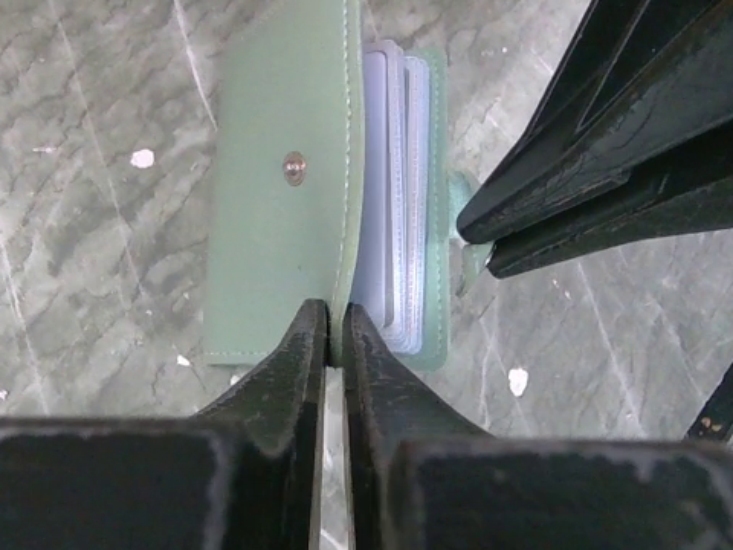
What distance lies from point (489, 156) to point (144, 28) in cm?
14.1

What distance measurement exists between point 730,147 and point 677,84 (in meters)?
0.02

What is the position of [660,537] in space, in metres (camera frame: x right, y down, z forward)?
(0.016, 0.015, 0.035)

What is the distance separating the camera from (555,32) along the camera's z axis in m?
0.27

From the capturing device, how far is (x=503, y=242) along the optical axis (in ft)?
0.47

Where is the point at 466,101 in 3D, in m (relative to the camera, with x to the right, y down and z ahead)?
(0.041, -0.072, 0.247)

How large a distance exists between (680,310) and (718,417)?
0.206 feet

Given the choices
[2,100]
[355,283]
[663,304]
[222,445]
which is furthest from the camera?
[663,304]

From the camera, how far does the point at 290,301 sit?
6.23 inches

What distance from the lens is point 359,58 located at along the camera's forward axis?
0.15m

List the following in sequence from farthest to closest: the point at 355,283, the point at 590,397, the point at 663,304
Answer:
the point at 663,304 → the point at 590,397 → the point at 355,283

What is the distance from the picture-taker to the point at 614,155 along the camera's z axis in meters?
0.11

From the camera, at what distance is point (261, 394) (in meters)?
0.09

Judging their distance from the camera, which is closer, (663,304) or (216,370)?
(216,370)

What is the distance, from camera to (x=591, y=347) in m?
0.25

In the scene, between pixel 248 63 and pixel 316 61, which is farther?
pixel 248 63

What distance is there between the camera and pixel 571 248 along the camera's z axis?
132 millimetres

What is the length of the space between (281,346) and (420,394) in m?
0.04

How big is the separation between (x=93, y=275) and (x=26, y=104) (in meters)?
0.06

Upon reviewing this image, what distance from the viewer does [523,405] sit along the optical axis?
233mm

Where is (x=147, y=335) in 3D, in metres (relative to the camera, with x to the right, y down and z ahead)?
(-0.070, 0.019, 0.188)

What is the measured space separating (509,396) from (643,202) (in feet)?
0.43
